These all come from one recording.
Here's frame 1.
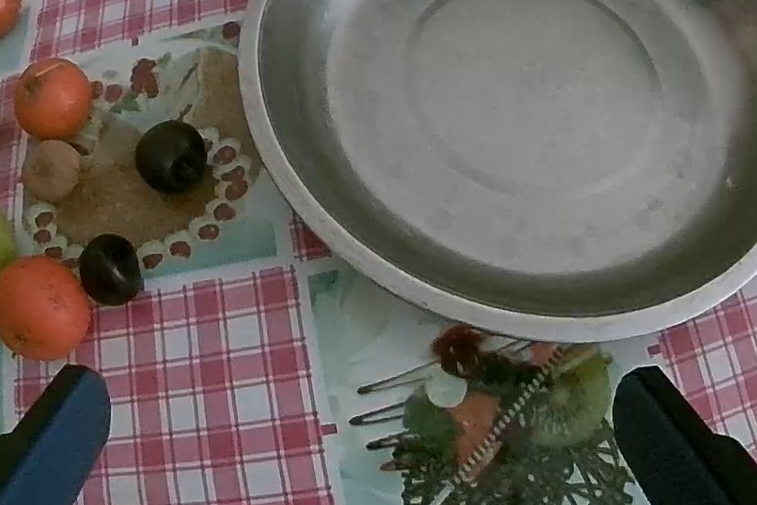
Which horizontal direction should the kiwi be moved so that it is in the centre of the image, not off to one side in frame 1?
left
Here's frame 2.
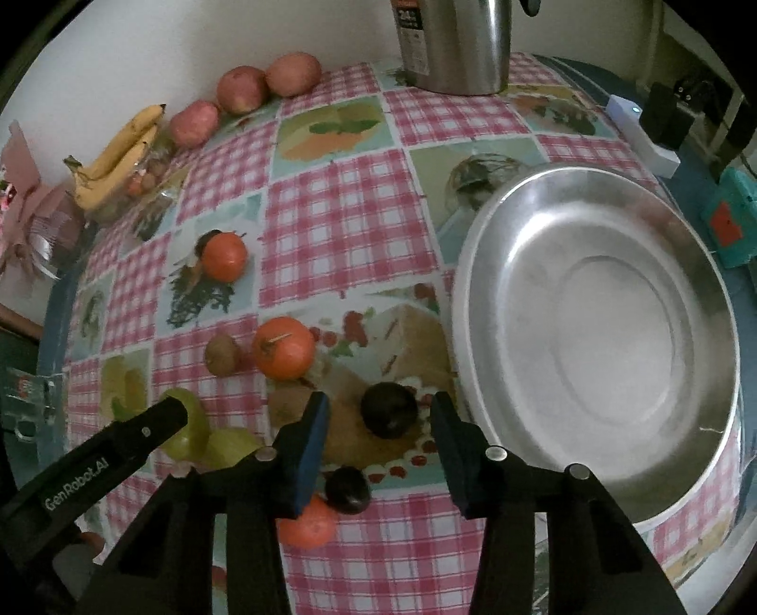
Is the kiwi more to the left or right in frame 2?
left
